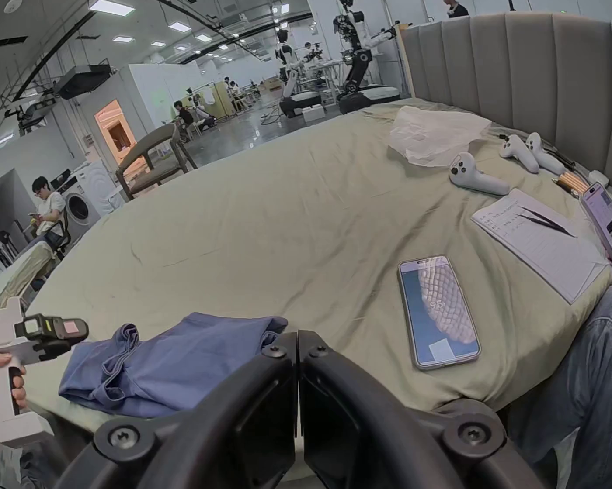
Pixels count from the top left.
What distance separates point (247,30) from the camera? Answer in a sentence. Relative to the camera, point (247,30) sits at a depth of 560.7 centimetres.
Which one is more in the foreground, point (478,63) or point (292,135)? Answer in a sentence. Between point (292,135) and point (478,63), the nearer to the camera turns out to be point (478,63).
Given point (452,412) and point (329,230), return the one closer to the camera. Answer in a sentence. Between point (452,412) and point (329,230), the lens is nearest to point (452,412).
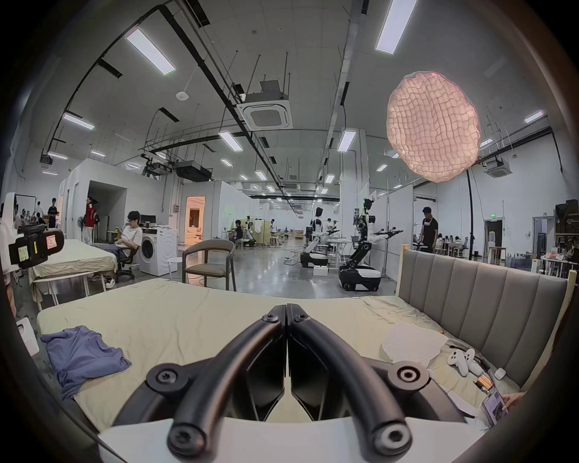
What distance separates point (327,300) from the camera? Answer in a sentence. Relative to the camera, point (327,300) sits at a depth of 108.2 centimetres.
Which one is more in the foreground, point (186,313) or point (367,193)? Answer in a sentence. Between point (367,193) and point (186,313), the nearer to the camera turns out to be point (186,313).
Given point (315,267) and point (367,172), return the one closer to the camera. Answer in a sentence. Between point (315,267) and point (367,172), the lens is nearest to point (315,267).
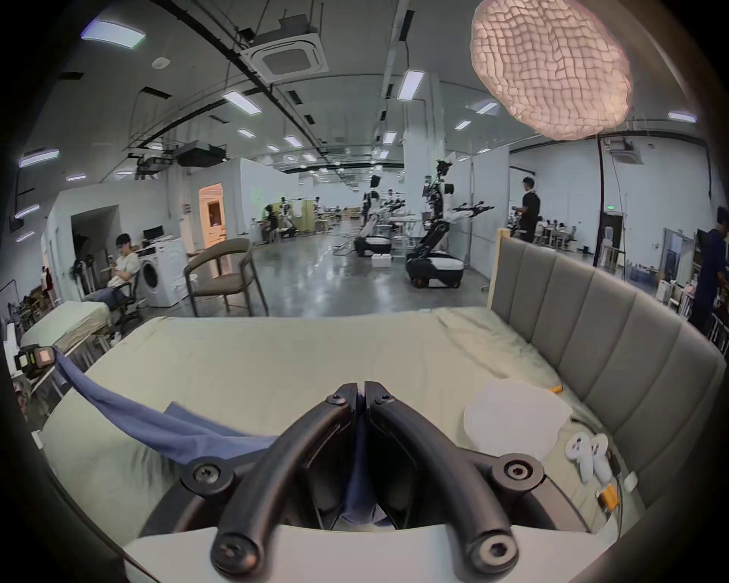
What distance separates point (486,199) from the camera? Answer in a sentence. Relative to the camera, point (486,199) sits at a depth of 240.8 centimetres.
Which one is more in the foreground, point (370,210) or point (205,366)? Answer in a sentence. Between point (205,366) and point (370,210), the nearer to the camera turns out to be point (205,366).
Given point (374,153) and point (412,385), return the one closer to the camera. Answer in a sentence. Between point (374,153) and point (412,385), the lens is nearest to point (412,385).
